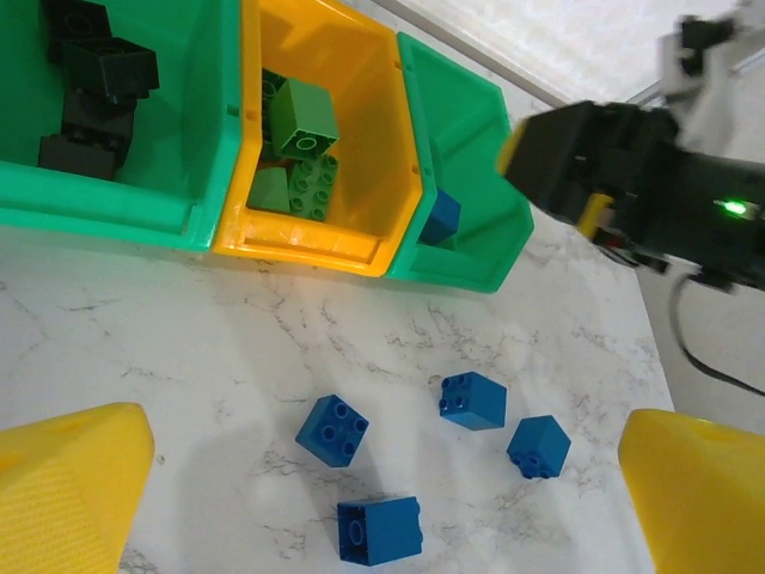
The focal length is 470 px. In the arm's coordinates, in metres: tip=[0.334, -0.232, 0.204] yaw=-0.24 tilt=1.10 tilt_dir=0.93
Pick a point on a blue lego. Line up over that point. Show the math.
Blue lego: at (473, 401)
Where the gripper would land: (153, 470)
Error right in the image ≈ 0.200 m
Error up in the image ≈ 0.056 m
Image right, in the arm's axes = (cos(yaw), sin(yaw)) = (cos(-0.24), sin(-0.24)) = (0.971, -0.238)
Image up, in the arm's axes = (-sin(yaw), cos(yaw)) = (0.238, 0.971)
Move = error right × image right + error up × image up = 0.200 × (0.971, -0.238) + 0.056 × (0.238, 0.971) = (0.208, 0.007) m
New position = tip + move = (0.334, -0.232) + (0.208, 0.007) = (0.542, -0.225) m
Distance to move = √(0.208² + 0.007²) = 0.208 m
Lined up before the move (within 0.02 m)? 0.208 ≥ 0.02, so no
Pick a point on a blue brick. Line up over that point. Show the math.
Blue brick: at (332, 431)
Where the gripper would land: (153, 470)
Error right in the image ≈ 0.090 m
Error up in the image ≈ 0.025 m
Image right, in the arm's axes = (cos(yaw), sin(yaw)) = (cos(-0.24), sin(-0.24)) = (0.971, -0.238)
Image up, in the arm's axes = (-sin(yaw), cos(yaw)) = (0.238, 0.971)
Move = error right × image right + error up × image up = 0.090 × (0.971, -0.238) + 0.025 × (0.238, 0.971) = (0.093, 0.003) m
New position = tip + move = (0.334, -0.232) + (0.093, 0.003) = (0.427, -0.229) m
Distance to move = √(0.093² + 0.003²) = 0.093 m
Lined up before the move (within 0.02 m)? 0.093 ≥ 0.02, so no
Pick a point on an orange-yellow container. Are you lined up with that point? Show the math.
Orange-yellow container: at (319, 42)
Where the gripper would land: (153, 470)
Error right in the image ≈ 0.038 m
Error up in the image ≈ 0.285 m
Image right, in the arm's axes = (cos(yaw), sin(yaw)) = (cos(-0.24), sin(-0.24)) = (0.971, -0.238)
Image up, in the arm's axes = (-sin(yaw), cos(yaw)) = (0.238, 0.971)
Move = error right × image right + error up × image up = 0.038 × (0.971, -0.238) + 0.285 × (0.238, 0.971) = (0.105, 0.268) m
New position = tip + move = (0.334, -0.232) + (0.105, 0.268) = (0.439, 0.036) m
Distance to move = √(0.105² + 0.268²) = 0.288 m
Lined up (within 0.02 m)? 0.288 ≥ 0.02, so no
